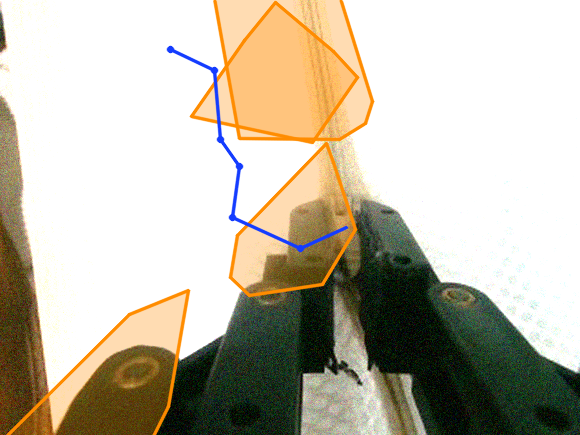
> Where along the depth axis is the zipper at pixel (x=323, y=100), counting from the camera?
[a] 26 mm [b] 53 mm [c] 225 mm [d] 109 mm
[d] 109 mm
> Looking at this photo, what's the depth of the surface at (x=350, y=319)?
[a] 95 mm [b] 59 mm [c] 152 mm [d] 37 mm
[a] 95 mm
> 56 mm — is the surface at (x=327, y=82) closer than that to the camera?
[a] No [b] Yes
[a] No
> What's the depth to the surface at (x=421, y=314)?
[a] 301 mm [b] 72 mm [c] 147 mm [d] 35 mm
[b] 72 mm
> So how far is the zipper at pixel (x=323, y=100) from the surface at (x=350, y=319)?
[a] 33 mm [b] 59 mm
[b] 59 mm
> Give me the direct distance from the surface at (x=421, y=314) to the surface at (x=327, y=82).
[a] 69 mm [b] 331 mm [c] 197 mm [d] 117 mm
[a] 69 mm
